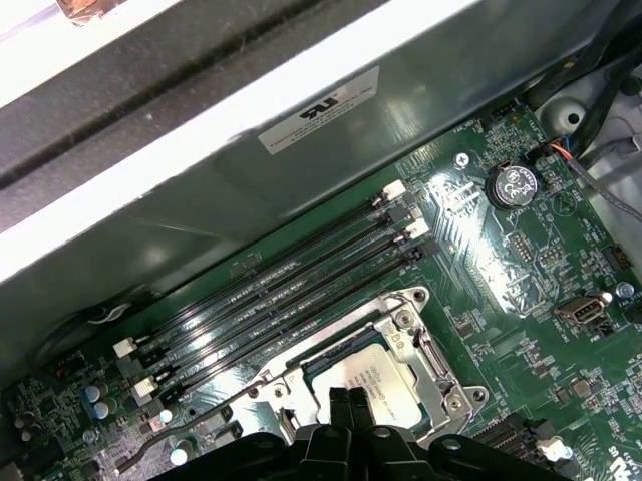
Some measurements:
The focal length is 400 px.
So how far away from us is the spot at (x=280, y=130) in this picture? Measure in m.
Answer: 0.088 m
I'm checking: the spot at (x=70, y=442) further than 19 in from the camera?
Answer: no
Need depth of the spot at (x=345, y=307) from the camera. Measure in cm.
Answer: 19.4 cm
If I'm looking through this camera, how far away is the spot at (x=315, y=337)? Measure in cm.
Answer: 19.4 cm
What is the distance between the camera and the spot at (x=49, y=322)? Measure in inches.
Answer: 5.6 in
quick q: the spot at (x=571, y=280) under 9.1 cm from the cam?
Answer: no
